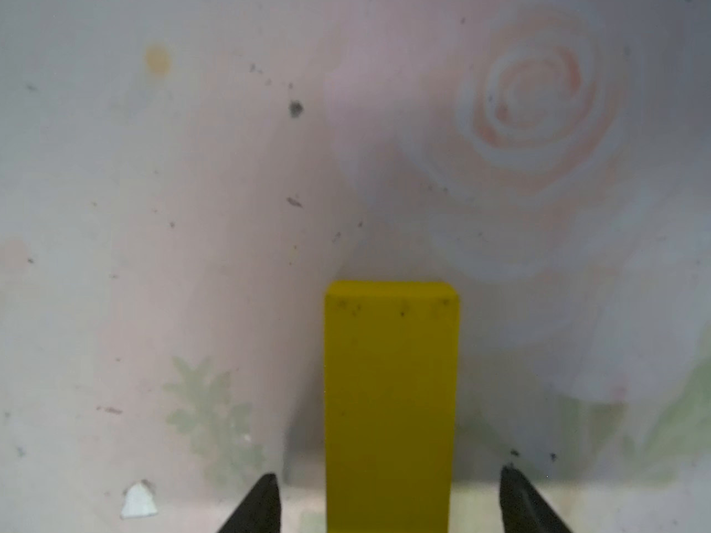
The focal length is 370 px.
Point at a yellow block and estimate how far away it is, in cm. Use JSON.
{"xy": [391, 367], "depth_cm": 8.3}
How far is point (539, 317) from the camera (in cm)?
9.6
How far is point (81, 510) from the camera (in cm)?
10.3
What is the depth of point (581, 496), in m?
0.105
